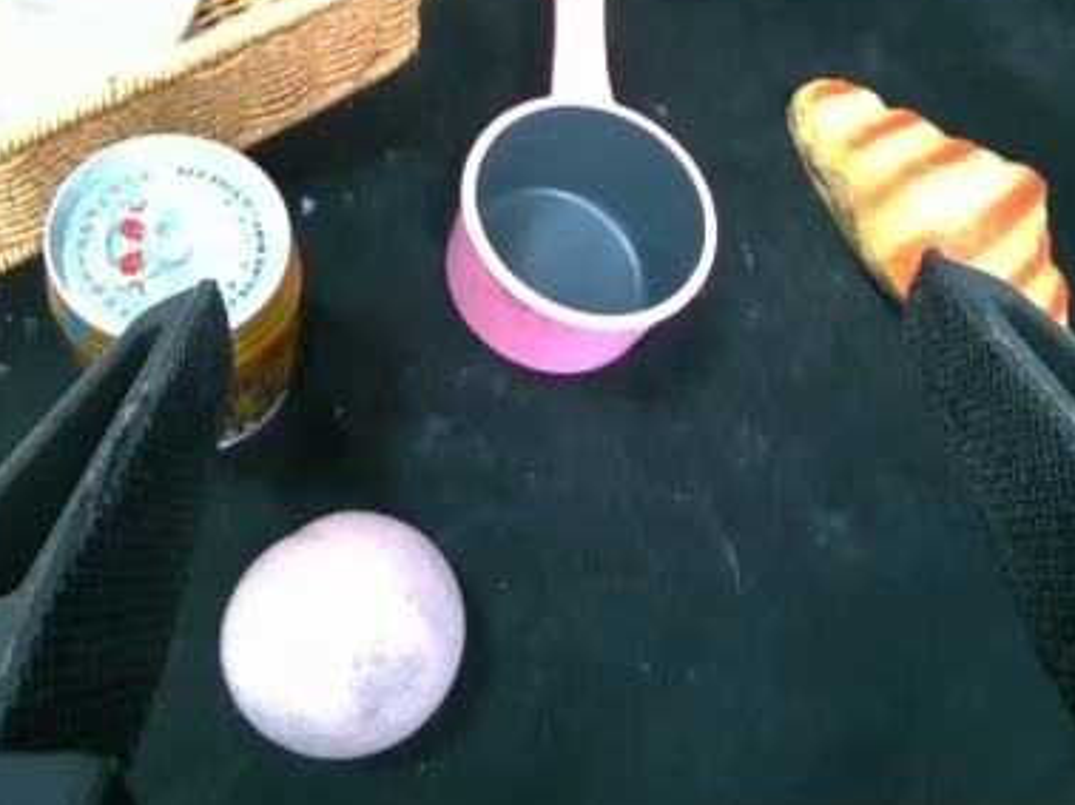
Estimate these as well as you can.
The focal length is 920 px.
Operator: Does the right half of the photo contain more or less of the egg at 345,621 than the left half?
Robot: less
Operator: After img = np.fliplr(img), which side of the egg at 345,621 is the can at 166,220 on, left or right?
Robot: right
Operator: Zoomed in at the bottom of this image and scrolling up, which of the can at 166,220 or the egg at 345,621 comes into view first?
Robot: the egg
Operator: In a coordinate system for this image where y increases upward, would the egg at 345,621 get a lower y value than the can at 166,220?
Robot: yes
